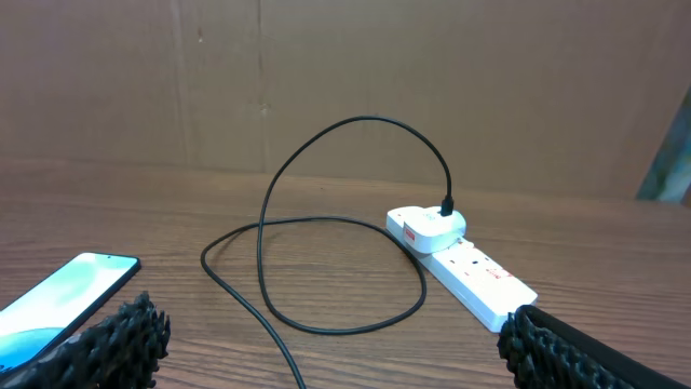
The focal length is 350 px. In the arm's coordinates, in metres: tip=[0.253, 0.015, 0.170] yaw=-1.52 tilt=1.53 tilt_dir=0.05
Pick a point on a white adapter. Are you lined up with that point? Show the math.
White adapter: at (483, 285)
Going straight down, the gripper lands: below the image
Gap right in the image ≈ 0.146 m
Gap up in the image ≈ 0.199 m
Image right, in the arm's axes = (cos(yaw), sin(yaw)) = (cos(-1.52), sin(-1.52)) = (0.051, -0.999)
Image up, in the arm's axes = (-sin(yaw), cos(yaw)) = (0.999, 0.051)
Move = gap right × image right + gap up × image up = 0.146 × (0.051, -0.999) + 0.199 × (0.999, 0.051) = (0.206, -0.136) m
Target = tip + move = (0.253, 0.015) + (0.206, -0.136) = (0.459, -0.121) m
Length of the move = √(0.206² + (-0.136)²) = 0.247 m
Lined up (within 0.02 m)? 0.247 ≥ 0.02, so no
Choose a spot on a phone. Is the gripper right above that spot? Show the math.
Phone: at (49, 312)
Going straight down, the gripper lands: below the image
Gap right in the image ≈ -0.258 m
Gap up in the image ≈ 0.161 m
Image right, in the arm's axes = (cos(yaw), sin(yaw)) = (cos(-1.52), sin(-1.52)) = (0.051, -0.999)
Image up, in the arm's axes = (-sin(yaw), cos(yaw)) = (0.999, 0.051)
Move = gap right × image right + gap up × image up = -0.258 × (0.051, -0.999) + 0.161 × (0.999, 0.051) = (0.148, 0.266) m
Target = tip + move = (0.253, 0.015) + (0.148, 0.266) = (0.401, 0.281) m
Length of the move = √(0.148² + 0.266²) = 0.304 m
Lined up (within 0.02 m)? 0.304 ≥ 0.02, so no
